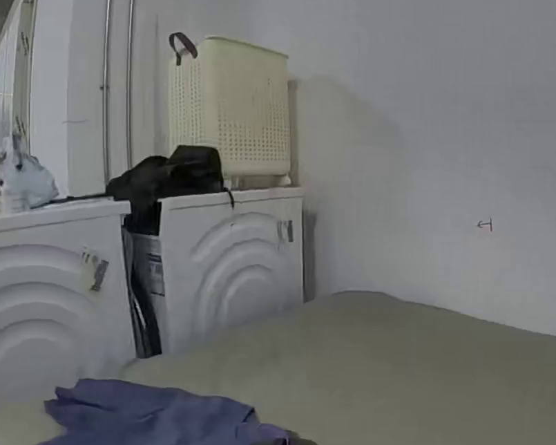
Question: From where this photo was taken, how far away is the point at <171, 76>? Reply in plain English.
Answer: Depth: 1.27m.

Question: Estimate, in the real 3D scene, the distance from the point at <74, 70> to the point at <229, 306>. Reply in plain English.
Answer: They're about 1.30m apart.

Question: Quick one: depth of the point at <229, 306>? Reply in plain English.
Answer: Approximately 1.09m.

Question: Is the point at <40, 345> nearer to the camera than the point at <92, 189>, or the other way round? Reply in plain English.
Answer: The point at <40, 345> is the nearer one.

Question: The point at <339, 77> is further than the point at <404, 38> by how much? Reply in plain English.
Answer: 0.19m, approximately.

